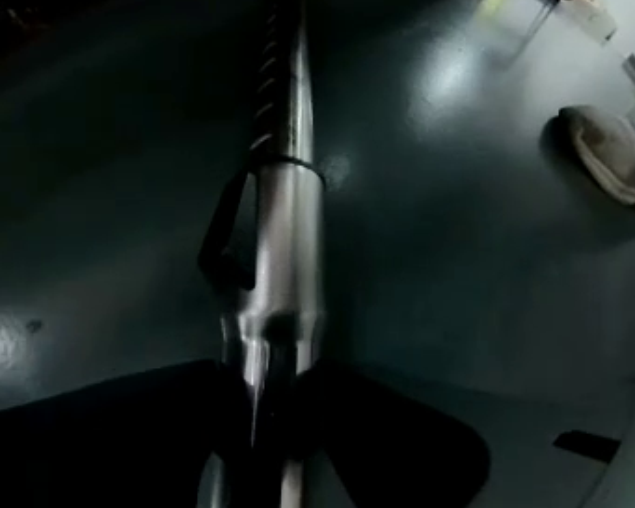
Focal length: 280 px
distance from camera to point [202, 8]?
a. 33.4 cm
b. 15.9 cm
b

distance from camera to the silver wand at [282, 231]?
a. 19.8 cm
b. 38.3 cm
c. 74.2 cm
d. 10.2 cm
d

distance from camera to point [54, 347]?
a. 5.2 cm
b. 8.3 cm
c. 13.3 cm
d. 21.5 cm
b

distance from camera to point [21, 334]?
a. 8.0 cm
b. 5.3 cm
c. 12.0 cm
a

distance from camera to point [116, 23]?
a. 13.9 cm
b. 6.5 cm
a

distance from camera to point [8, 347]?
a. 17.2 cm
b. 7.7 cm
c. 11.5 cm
b

